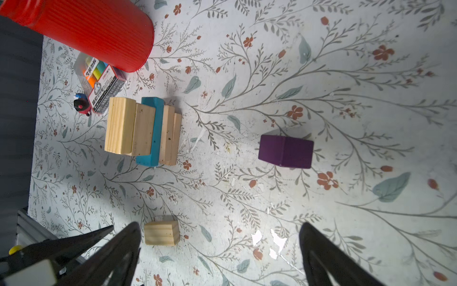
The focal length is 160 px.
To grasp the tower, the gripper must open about 9.2 centimeters.
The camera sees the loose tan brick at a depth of 24.3 centimeters.
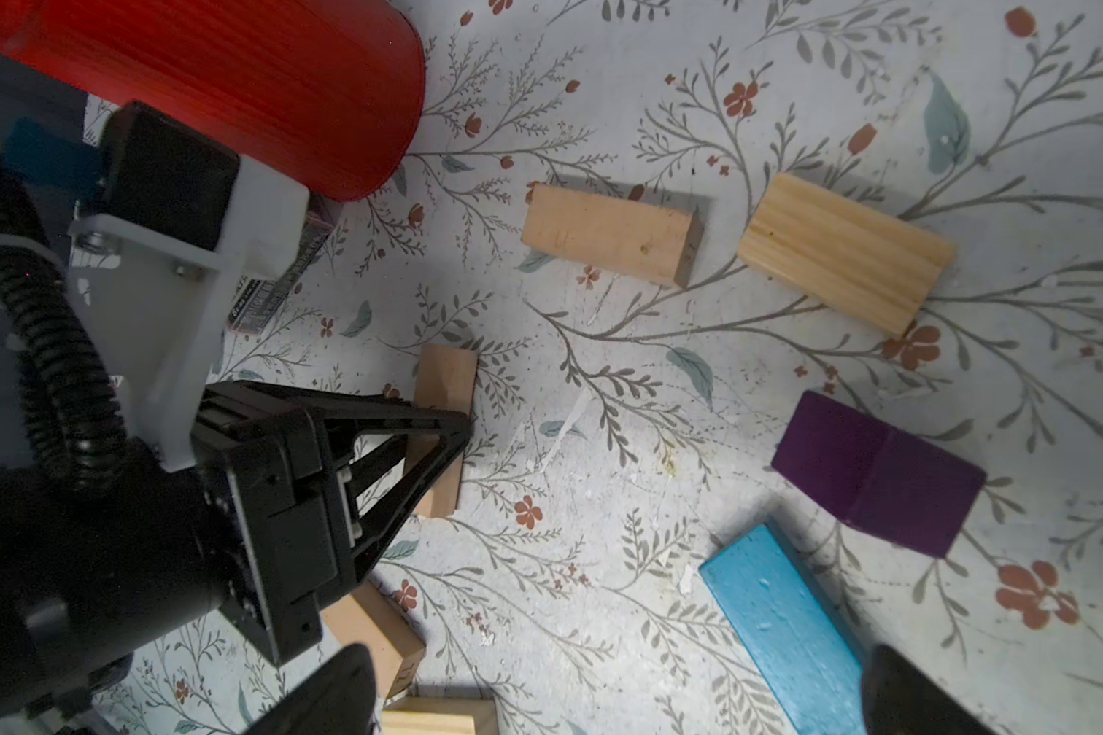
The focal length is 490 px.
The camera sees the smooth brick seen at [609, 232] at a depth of 19.6 centimeters.
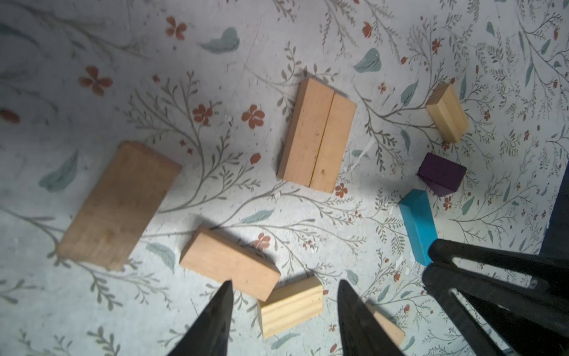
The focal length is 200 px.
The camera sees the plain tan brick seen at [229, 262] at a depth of 14.8 centimeters.
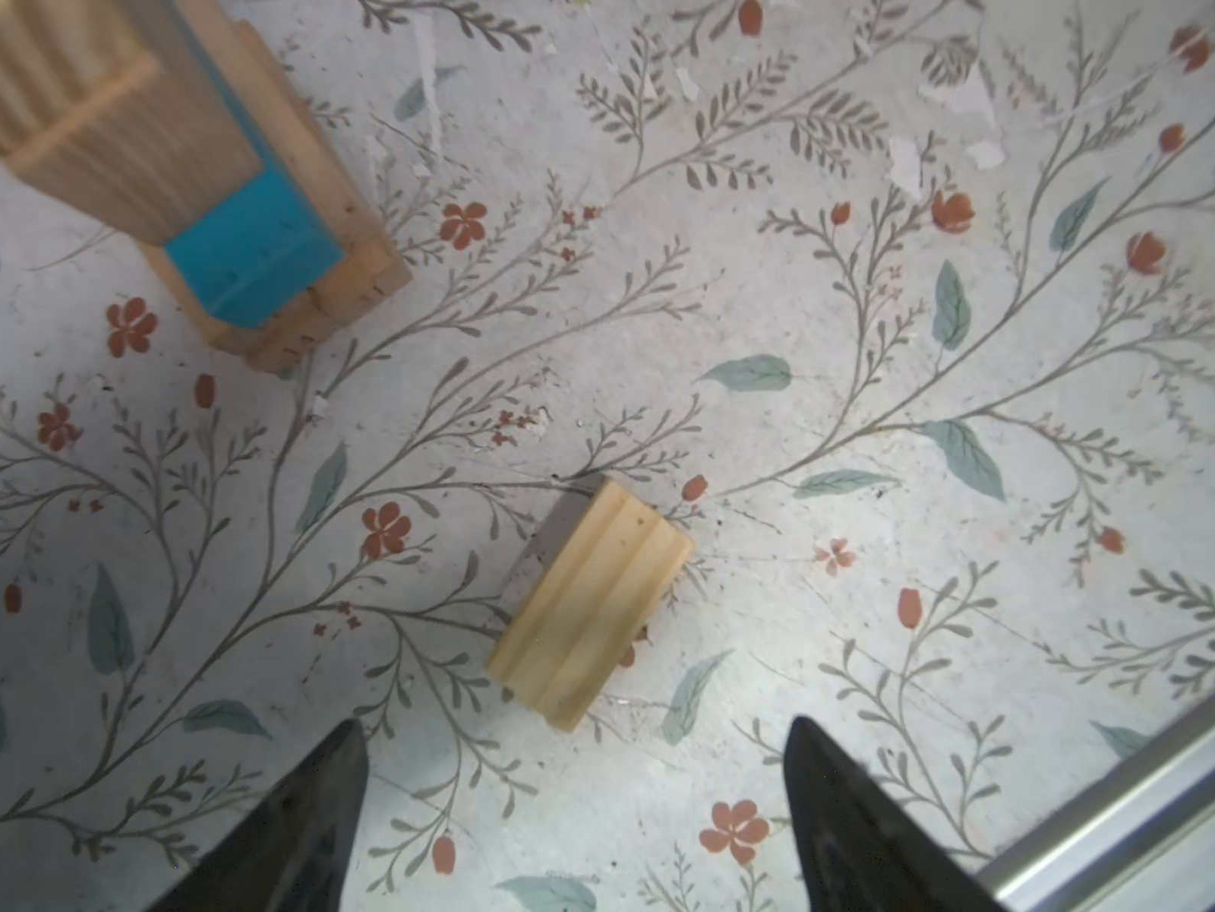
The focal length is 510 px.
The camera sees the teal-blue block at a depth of 10.9 centimeters.
